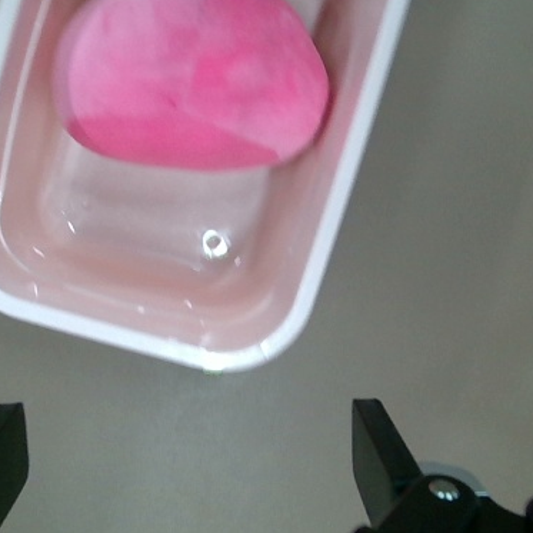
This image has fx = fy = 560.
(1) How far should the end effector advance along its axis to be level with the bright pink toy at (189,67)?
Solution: 18.8 centimetres.
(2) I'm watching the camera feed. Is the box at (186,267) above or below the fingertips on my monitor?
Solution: Above.
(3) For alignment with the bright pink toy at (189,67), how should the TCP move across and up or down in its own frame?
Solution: Left 1.0 centimetres / up 12.5 centimetres.
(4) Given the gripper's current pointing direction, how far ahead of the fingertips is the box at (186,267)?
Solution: 30.6 centimetres.
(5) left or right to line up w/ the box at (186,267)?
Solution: Left.
